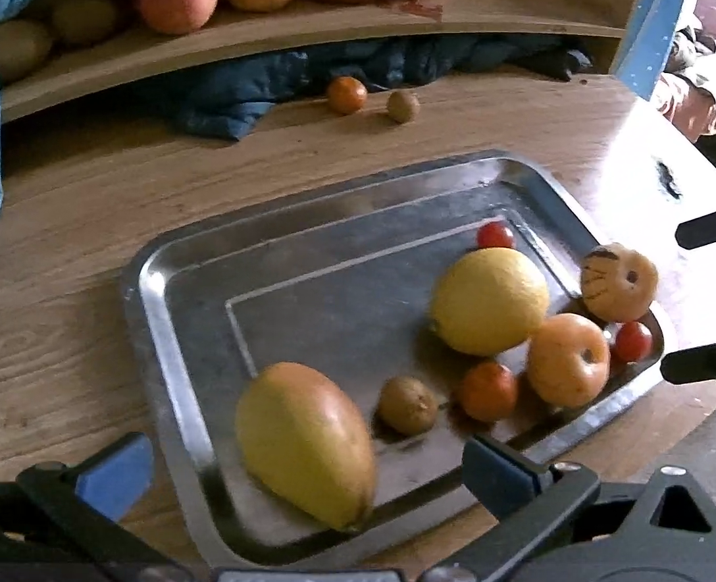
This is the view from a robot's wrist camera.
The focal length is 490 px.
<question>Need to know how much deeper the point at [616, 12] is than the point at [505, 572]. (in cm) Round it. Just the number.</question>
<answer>38</answer>
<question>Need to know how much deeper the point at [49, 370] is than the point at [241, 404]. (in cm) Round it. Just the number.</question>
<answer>4</answer>
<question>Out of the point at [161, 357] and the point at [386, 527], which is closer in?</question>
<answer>point at [386, 527]</answer>
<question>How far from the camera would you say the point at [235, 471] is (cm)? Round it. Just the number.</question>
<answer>20</answer>
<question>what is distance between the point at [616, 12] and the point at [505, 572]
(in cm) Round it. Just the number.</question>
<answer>59</answer>
